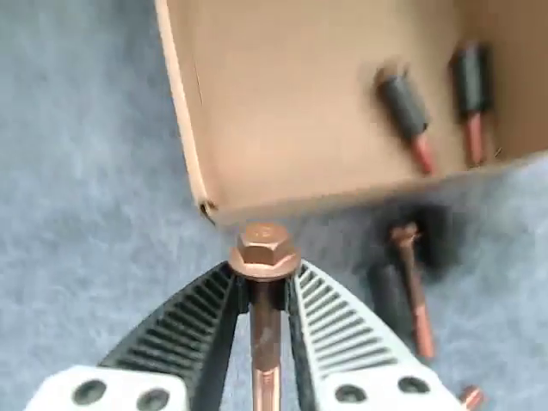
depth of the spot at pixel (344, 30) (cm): 24
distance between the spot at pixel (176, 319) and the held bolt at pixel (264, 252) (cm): 3
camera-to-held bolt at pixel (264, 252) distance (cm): 11
